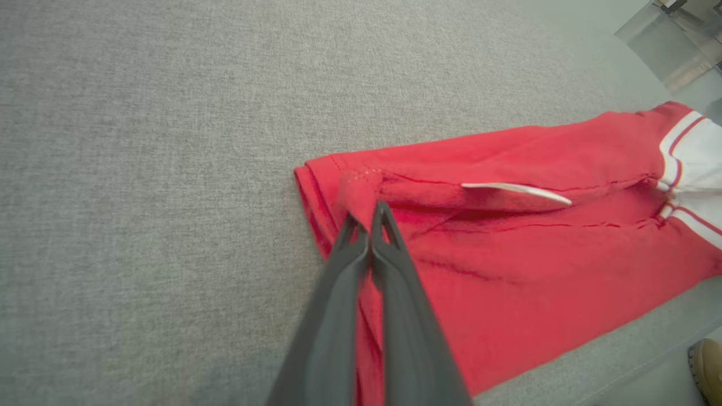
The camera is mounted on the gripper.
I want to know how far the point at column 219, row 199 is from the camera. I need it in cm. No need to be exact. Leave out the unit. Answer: 12
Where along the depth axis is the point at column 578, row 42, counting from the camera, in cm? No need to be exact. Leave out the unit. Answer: 34
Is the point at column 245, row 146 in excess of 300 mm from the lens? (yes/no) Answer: no
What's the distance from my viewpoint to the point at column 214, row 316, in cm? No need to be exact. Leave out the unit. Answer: 11
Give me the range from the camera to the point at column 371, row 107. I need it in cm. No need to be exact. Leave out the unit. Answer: 17
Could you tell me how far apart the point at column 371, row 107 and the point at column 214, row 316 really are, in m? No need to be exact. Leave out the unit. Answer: 0.14
